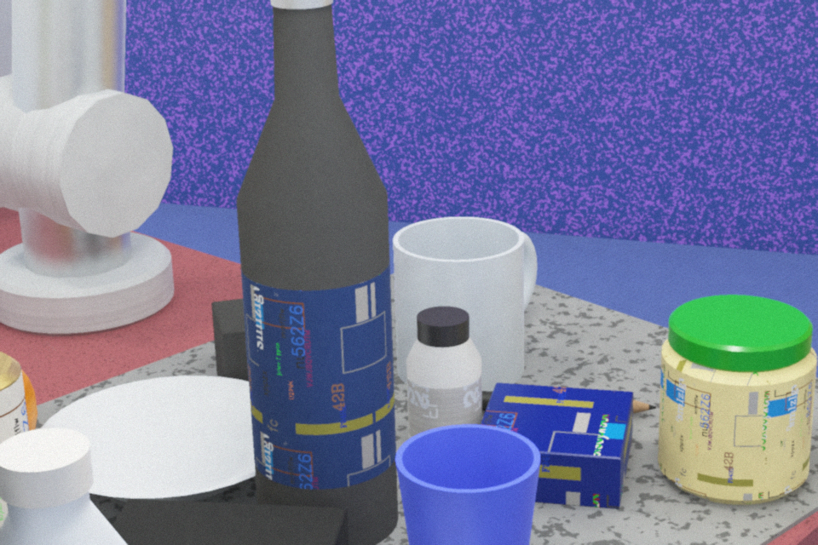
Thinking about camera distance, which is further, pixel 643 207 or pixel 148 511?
pixel 643 207

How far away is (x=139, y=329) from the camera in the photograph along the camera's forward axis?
112.6 cm

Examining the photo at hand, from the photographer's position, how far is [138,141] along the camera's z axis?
1.110 metres

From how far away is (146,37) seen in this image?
347.5 cm

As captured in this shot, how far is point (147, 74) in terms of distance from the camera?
11.506 feet

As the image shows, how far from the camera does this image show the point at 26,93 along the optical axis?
3.577 feet

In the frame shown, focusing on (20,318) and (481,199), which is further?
(481,199)

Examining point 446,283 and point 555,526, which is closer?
point 555,526

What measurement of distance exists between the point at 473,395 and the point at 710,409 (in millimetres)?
137

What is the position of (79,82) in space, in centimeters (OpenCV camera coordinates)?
(-22.6, -13.1, 108.5)

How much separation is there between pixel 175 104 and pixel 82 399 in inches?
102.74

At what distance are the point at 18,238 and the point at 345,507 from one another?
0.594 metres

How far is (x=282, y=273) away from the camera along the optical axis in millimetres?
773

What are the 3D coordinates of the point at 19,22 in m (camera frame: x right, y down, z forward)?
(-0.267, -0.172, 1.085)

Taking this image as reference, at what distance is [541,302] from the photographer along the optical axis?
114.4 cm

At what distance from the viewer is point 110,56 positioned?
1.097 metres

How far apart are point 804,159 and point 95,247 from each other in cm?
225.4
